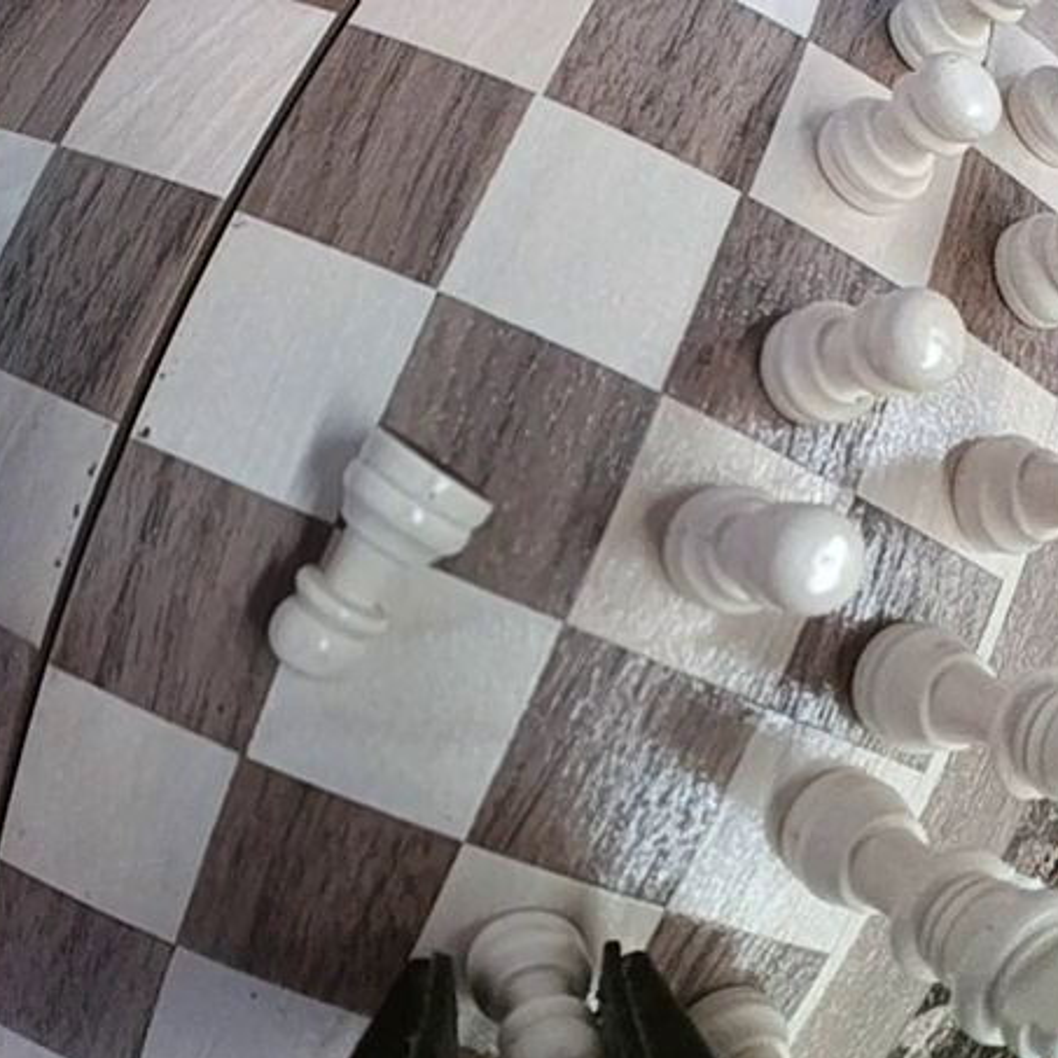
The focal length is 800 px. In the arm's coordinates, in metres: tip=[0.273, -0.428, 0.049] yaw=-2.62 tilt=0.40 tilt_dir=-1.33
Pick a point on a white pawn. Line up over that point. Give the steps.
White pawn: pixel (881, 150)
Where the gripper would land: (528, 988)
Offset right in the image ≈ 0.047 m
Offset up in the image ≈ 0.107 m
Image right, in the arm's axes = (cos(yaw), sin(yaw)) = (cos(-2.62), sin(-2.62)) = (-0.867, -0.498)
Image up, in the arm's axes = (-sin(yaw), cos(yaw)) = (0.498, -0.867)
Move = offset right · image right + offset up · image up = 0.047 · (-0.867, -0.498) + 0.107 · (0.498, -0.867) = (0.013, -0.116) m
New position = tip + move = (0.273, -0.428) + (0.013, -0.116) = (0.286, -0.544) m
Length of the move = √(0.013² + (-0.116)²) = 0.117 m
Already lined up (within 0.02 m)? 0.117 ≥ 0.02, so no
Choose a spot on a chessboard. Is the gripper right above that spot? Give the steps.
Chessboard: pixel (148, 255)
Where the gripper would land: (528, 988)
Offset right in the image ≈ -0.045 m
Offset up in the image ≈ 0.094 m
Image right, in the arm's axes = (cos(yaw), sin(yaw)) = (cos(-2.62), sin(-2.62)) = (-0.867, -0.498)
Image up, in the arm's axes = (-sin(yaw), cos(yaw)) = (0.498, -0.867)
Move = offset right · image right + offset up · image up = -0.045 · (-0.867, -0.498) + 0.094 · (0.498, -0.867) = (0.086, -0.059) m
New position = tip + move = (0.273, -0.428) + (0.086, -0.059) = (0.359, -0.487) m
Length of the move = √(0.086² + (-0.059)²) = 0.104 m
Lined up (within 0.02 m)? 0.104 ≥ 0.02, so no
